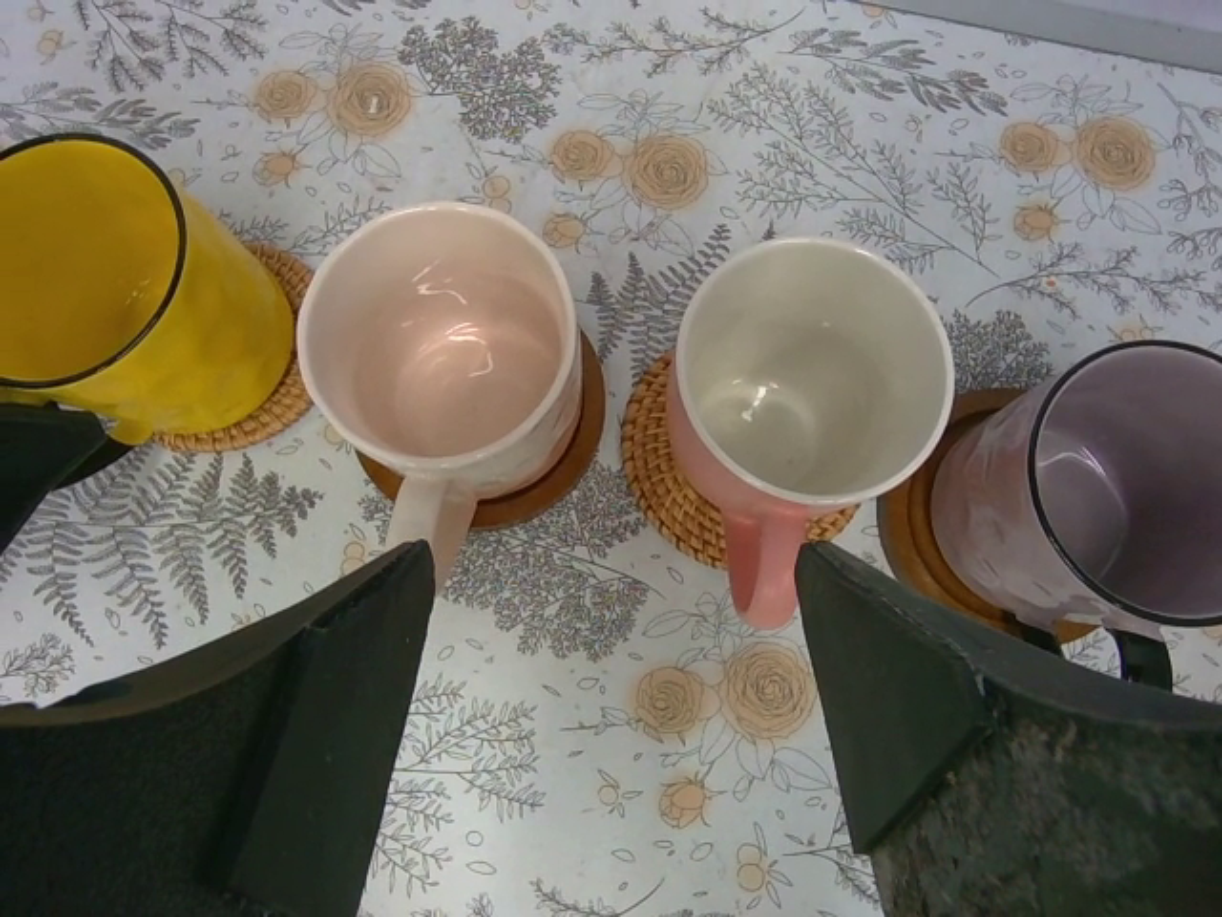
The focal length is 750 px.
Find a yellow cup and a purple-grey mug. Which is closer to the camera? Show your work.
Yellow cup: pixel (184, 348), depth ≈ 24.7 cm
Purple-grey mug: pixel (1075, 507), depth ≈ 30.4 cm
Compare the depths: 24.7 < 30.4
Closer: yellow cup
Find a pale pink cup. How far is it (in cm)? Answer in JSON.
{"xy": [812, 371], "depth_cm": 29.5}
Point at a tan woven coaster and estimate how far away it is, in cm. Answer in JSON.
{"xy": [680, 514], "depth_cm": 31.2}
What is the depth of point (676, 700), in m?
0.303
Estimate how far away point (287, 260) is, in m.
0.333
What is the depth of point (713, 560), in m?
0.311
